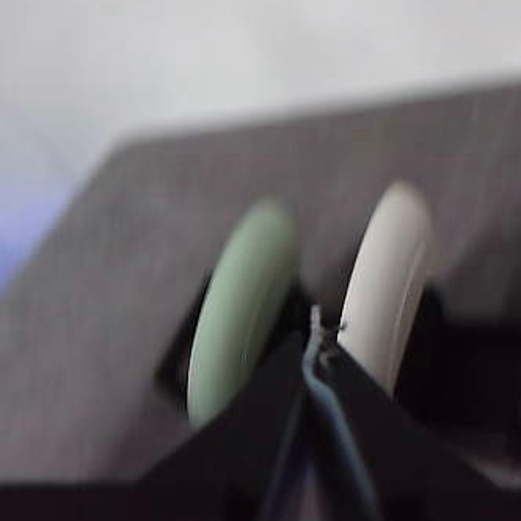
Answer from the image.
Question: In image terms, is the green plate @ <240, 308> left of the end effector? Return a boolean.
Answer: true

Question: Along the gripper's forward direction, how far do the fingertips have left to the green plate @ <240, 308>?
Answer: about 35.2 cm

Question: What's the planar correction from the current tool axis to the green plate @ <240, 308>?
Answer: left 5.4 cm / down 18.4 cm

